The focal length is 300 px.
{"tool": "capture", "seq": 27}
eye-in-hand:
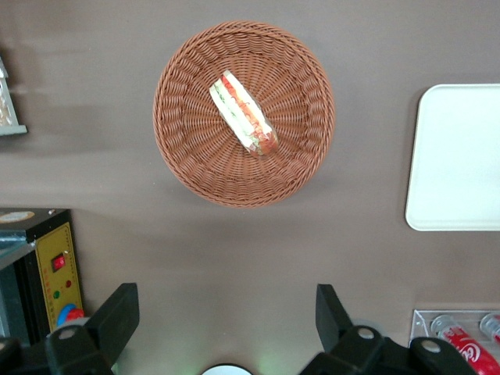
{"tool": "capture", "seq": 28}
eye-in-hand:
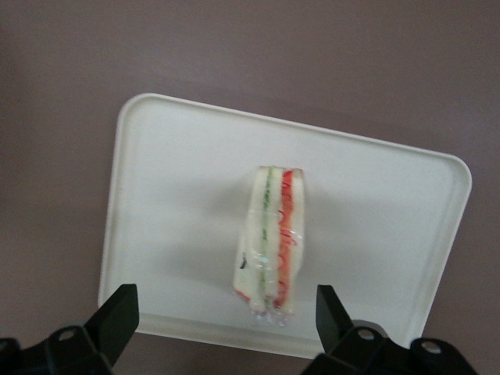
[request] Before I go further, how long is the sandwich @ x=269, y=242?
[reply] Around 5.6 in
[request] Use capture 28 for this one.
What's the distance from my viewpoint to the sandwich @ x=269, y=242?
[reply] Around 10.8 in
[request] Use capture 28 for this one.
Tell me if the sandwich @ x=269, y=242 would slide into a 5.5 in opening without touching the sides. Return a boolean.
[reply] True
